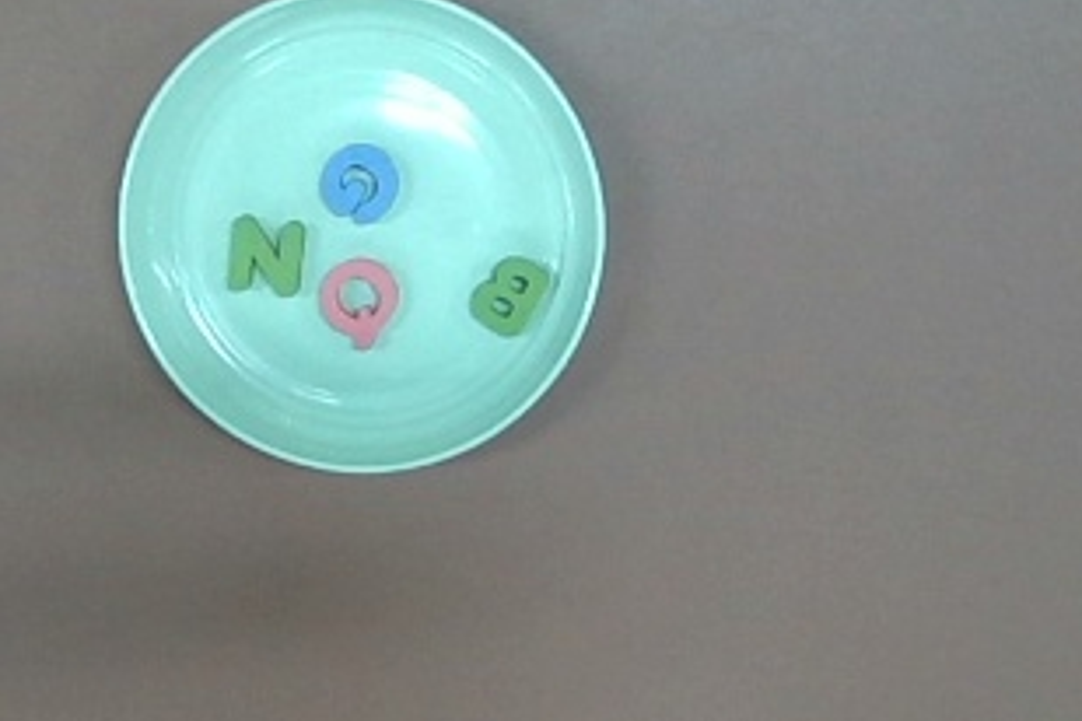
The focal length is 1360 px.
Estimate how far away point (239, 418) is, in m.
0.574
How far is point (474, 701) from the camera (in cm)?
61.7
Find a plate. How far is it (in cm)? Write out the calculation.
Location: (358, 183)
Endpoints: (120, 229), (604, 229)
Span in the image = 604 − 120 = 484 px
Actual span ≈ 19.7 cm
Depth = focal length × actual span / span in the image = 1360 × 19.7 / 484 = 55.4 cm
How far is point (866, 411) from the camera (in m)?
0.588
